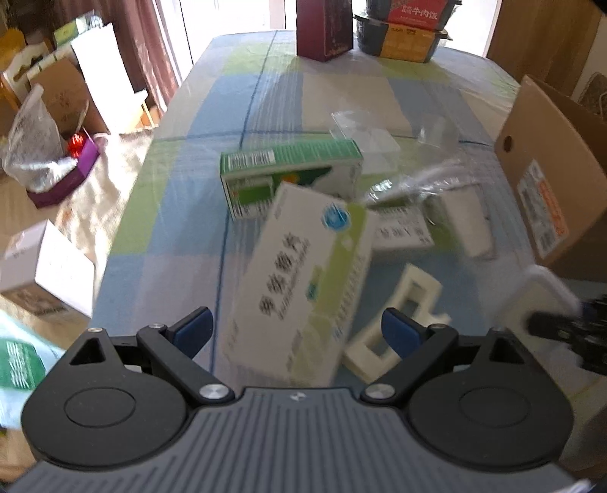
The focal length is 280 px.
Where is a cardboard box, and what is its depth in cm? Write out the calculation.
Pixel: (300, 288)
Endpoints: (243, 277), (355, 311)
Size in pixels = √((355 - 243)² + (311 - 277)²) = 117 px
Actual size ≈ 7.2 cm
Depth = focal length · actual size / size in pixels = 280 · 7.2 / 117 = 17.2 cm
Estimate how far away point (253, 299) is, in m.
0.17
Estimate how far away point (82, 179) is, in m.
0.67
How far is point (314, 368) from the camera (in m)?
0.16
